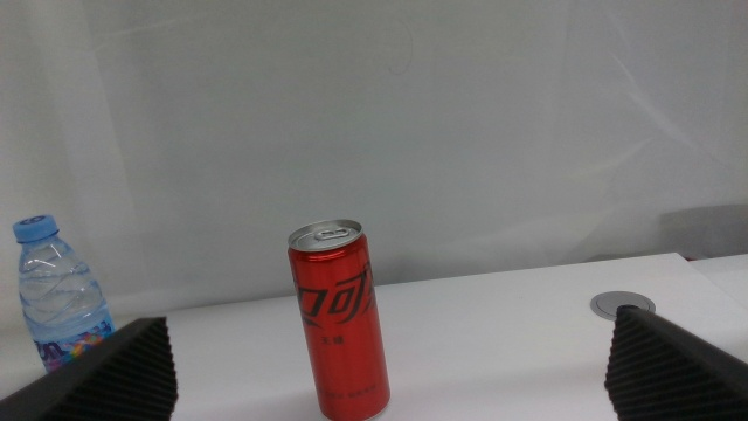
Is the can beyond where the jaws end up after a 40 centimeters advance along their pointing direction? Write 1 for yes and 0 for no.
0
The can: left or right of the hand?
left
